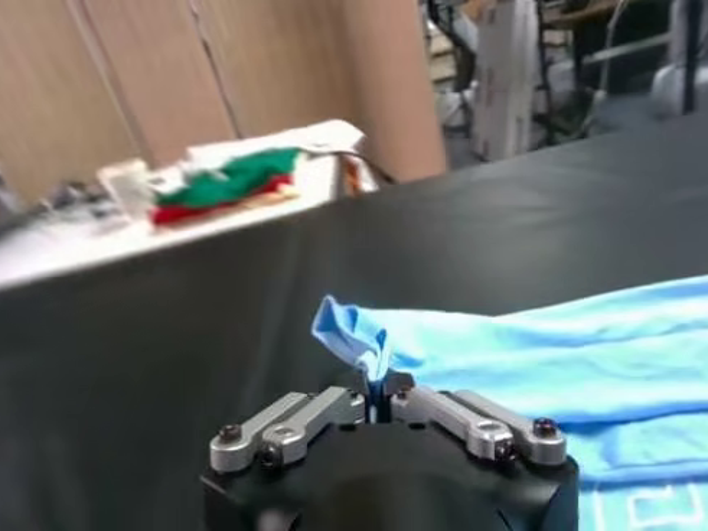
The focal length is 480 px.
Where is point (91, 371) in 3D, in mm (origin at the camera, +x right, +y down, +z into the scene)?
(-233, 94, 418)

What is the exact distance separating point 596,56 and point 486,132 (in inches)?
50.74

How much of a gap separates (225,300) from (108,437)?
0.165 meters

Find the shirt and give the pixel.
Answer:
[351,335]

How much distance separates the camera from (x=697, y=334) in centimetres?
26.5

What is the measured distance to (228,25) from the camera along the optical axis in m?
1.555

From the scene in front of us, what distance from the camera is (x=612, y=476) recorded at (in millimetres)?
235

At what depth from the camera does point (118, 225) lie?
0.803 meters

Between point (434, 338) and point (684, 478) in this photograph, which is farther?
point (434, 338)

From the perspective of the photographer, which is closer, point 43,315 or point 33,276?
point 43,315

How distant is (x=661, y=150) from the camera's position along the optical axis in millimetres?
492

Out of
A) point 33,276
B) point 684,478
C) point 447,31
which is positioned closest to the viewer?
point 684,478

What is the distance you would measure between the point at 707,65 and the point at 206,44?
266.5 cm

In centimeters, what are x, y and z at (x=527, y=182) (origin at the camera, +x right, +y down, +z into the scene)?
(18.7, -9.0, 51.2)

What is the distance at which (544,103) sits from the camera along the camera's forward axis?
7.357ft

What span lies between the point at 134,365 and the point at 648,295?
15.58 inches

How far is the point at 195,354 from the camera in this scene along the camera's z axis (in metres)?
0.397

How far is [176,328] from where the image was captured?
0.444m
